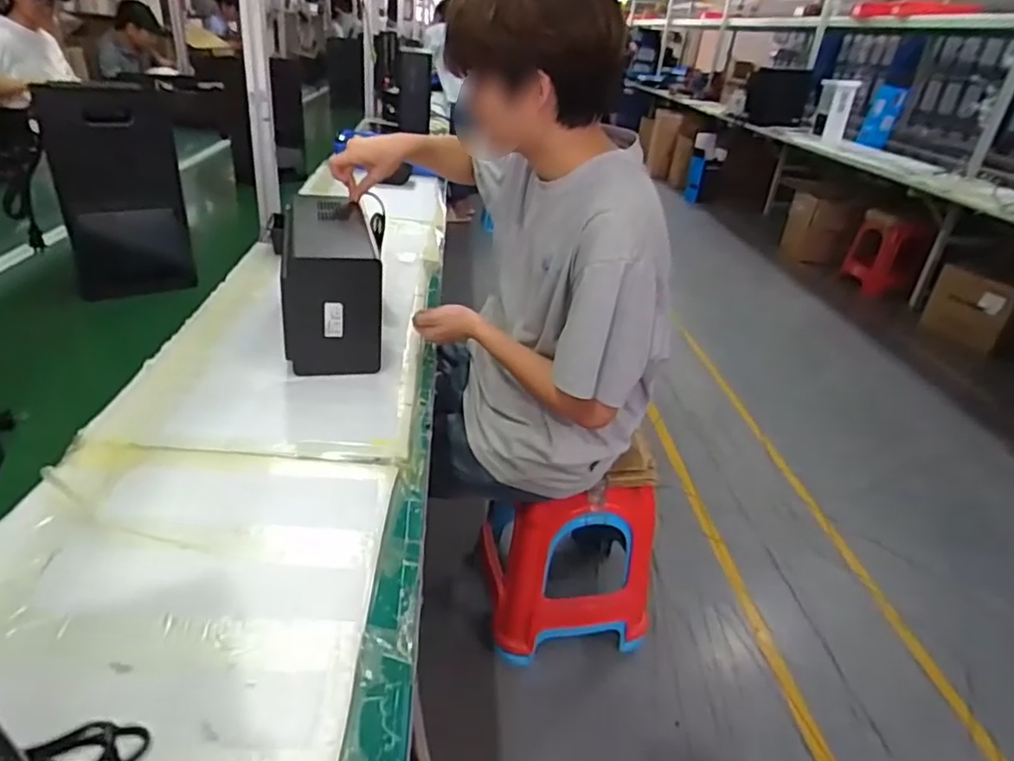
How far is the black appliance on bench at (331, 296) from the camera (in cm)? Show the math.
Edge pixels: (328, 196), (328, 375)
Real size ≈ 30.2 cm
Size in the image = 375 - 196 = 179 px
Focal length ≈ 620 px
Depth = focal length · real size / size in the image = 620 · 30.2 / 179 = 104.6 cm
